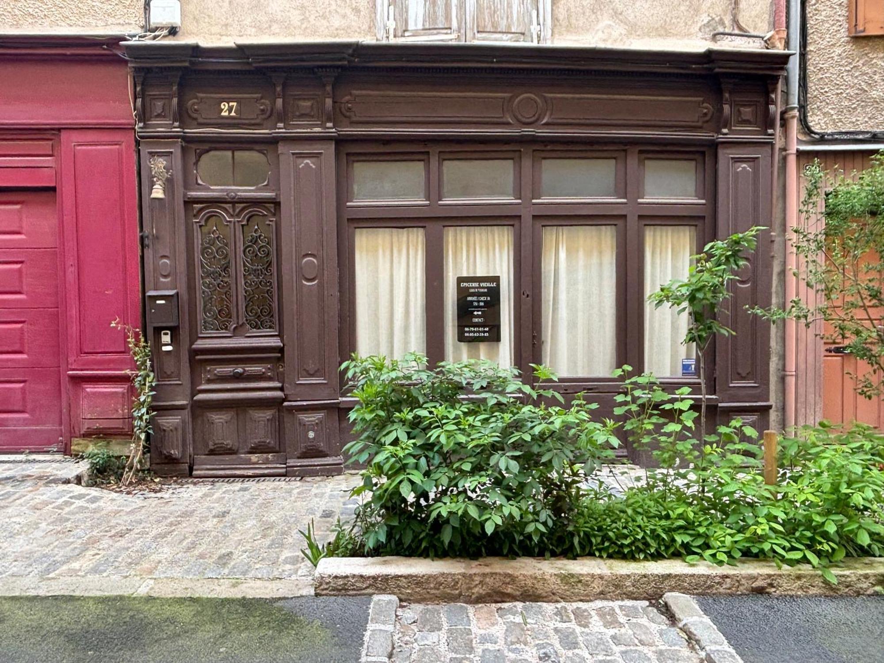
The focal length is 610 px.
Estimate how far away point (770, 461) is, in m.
4.04
